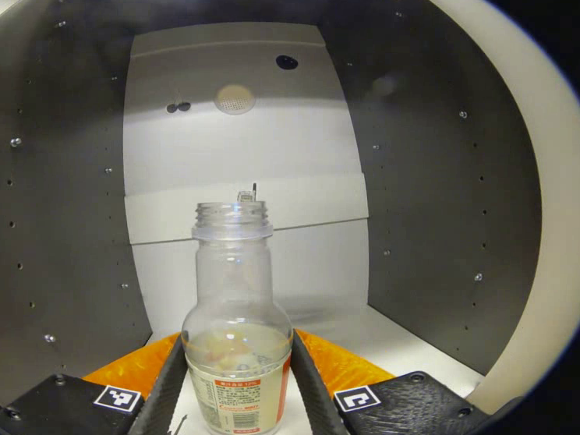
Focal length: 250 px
[request] Tell me which of the point at 452,277 and the point at 245,307 sits nearer to the lens.
[reply] the point at 245,307
[request] Give me the depth of the point at 381,327.
[reply] about 29.1 centimetres
[request] What distance is the point at 70,212 from the camera at?
[reply] about 15.4 centimetres
[request] What is the distance between the camera and the point at 294,357?
[reply] about 11.7 centimetres
[request] Give me the range from the camera to the point at 439,123.
[reply] about 19.0 centimetres
[request] Depth of the point at 436,281 from the viewer?
[reply] about 22.0 centimetres
